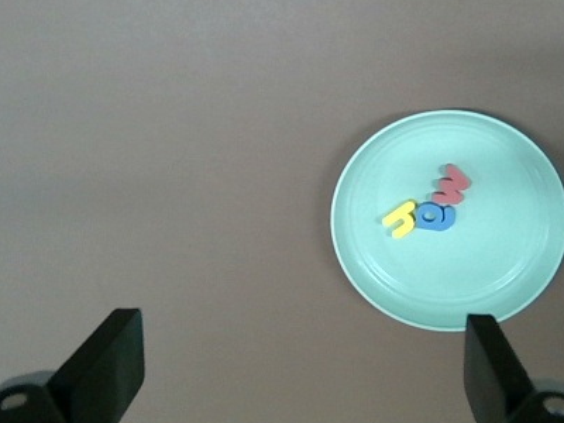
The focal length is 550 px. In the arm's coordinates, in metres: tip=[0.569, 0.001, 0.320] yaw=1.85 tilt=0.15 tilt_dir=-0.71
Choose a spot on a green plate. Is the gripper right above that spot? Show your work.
Green plate: at (494, 261)
Spot straight below the gripper: (371, 147)
Error right in the picture ≈ 0.106 m
Error up in the picture ≈ -0.107 m
Picture right, in the arm's axes = (cos(yaw), sin(yaw)) = (cos(1.85), sin(1.85)) = (-0.276, 0.961)
Picture up, in the arm's axes = (-sin(yaw), cos(yaw)) = (-0.961, -0.276)
Move = error right × picture right + error up × picture up = 0.106 × (-0.276, 0.961) + (-0.107) × (-0.961, -0.276) = (0.074, 0.131) m
Target = tip + move = (0.569, 0.001) + (0.074, 0.131) = (0.643, 0.132) m
Length of the move = √(0.074² + 0.131²) = 0.150 m
Lined up (within 0.02 m)? 0.150 ≥ 0.02, so no
